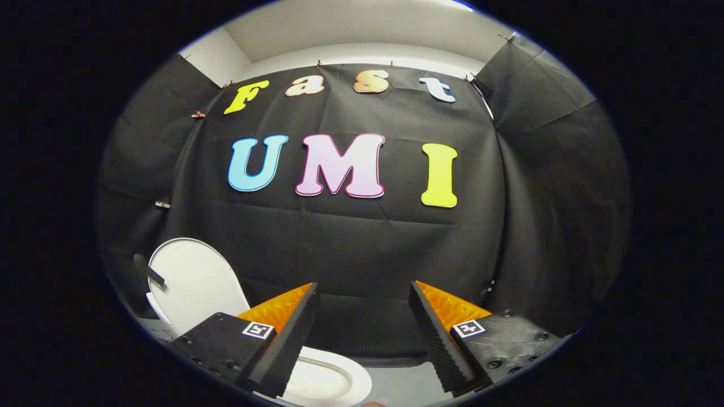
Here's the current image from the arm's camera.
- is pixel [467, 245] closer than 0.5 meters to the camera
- no
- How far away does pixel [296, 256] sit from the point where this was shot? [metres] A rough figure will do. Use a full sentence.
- The distance between the lens and pixel [296, 256] is 0.64 meters.
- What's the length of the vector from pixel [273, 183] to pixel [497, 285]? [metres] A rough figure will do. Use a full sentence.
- Taking depth into account, pixel [273, 183] and pixel [497, 285] are 1.13 meters apart.
